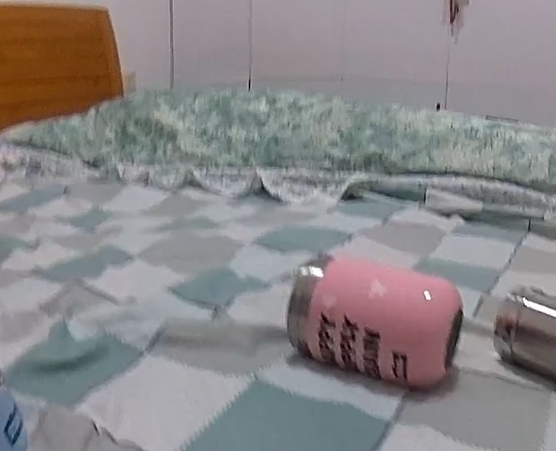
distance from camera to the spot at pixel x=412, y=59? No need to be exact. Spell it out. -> Two hundred eleven centimetres
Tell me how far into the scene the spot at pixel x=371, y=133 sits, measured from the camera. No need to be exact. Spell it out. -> One hundred eight centimetres
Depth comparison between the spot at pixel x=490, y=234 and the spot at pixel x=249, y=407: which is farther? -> The spot at pixel x=490, y=234
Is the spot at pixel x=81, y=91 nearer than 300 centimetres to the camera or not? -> Yes
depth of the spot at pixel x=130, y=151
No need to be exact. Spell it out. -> One hundred twenty-nine centimetres
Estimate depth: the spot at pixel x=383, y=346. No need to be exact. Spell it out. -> Thirty-seven centimetres
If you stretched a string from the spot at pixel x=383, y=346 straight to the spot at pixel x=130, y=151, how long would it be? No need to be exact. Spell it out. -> One hundred four centimetres
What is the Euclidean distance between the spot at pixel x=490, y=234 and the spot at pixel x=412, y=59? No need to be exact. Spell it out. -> One hundred fifty centimetres
